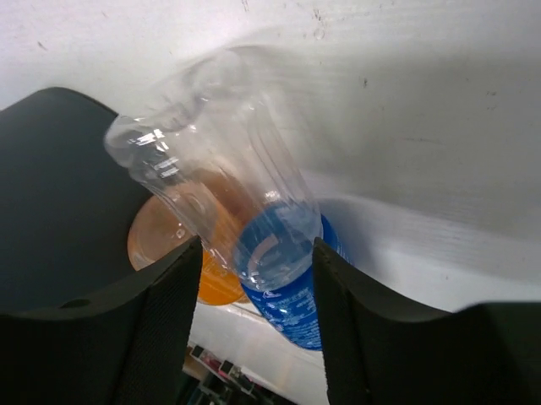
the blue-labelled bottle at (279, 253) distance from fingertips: 0.012 meters
